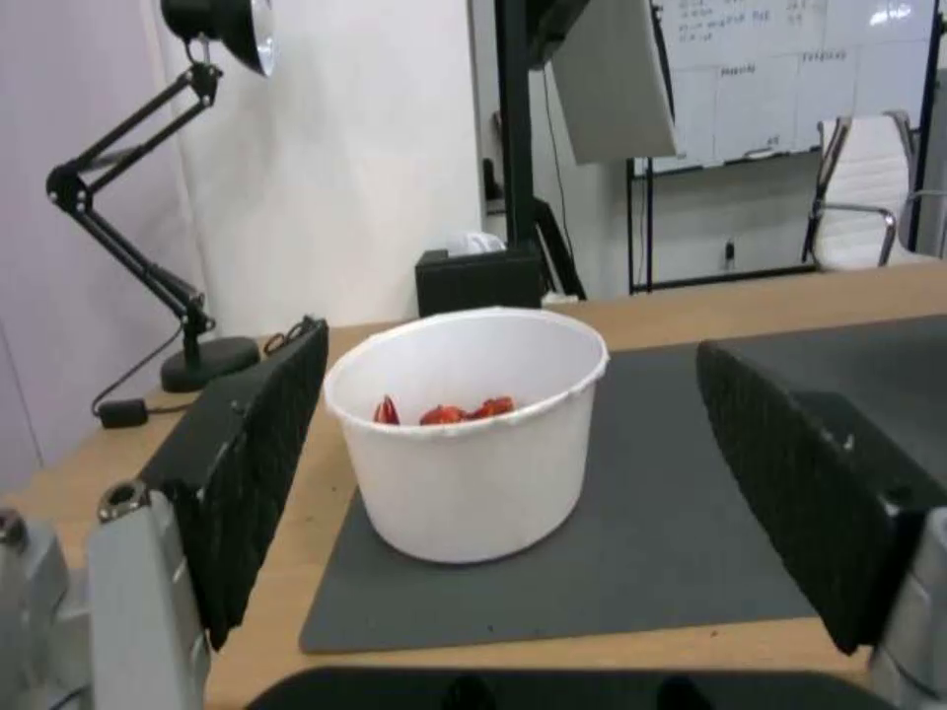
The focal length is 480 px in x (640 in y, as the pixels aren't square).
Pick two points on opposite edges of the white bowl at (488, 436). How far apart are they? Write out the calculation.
Real size ≈ 21.5 cm
Edges: (444, 316), (529, 544)
Size in pixels = √((529 − 444)² + (544 − 316)²) = 243 px
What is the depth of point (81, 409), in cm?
92.8
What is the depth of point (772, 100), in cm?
272.0
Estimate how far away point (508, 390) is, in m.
0.487
